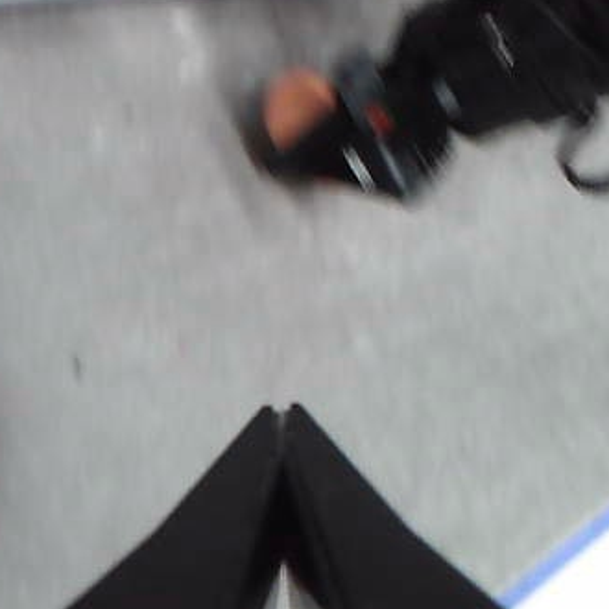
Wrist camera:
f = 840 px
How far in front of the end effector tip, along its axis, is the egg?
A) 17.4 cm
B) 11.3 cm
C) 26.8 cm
C)
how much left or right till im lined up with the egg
Right by 0.7 cm.
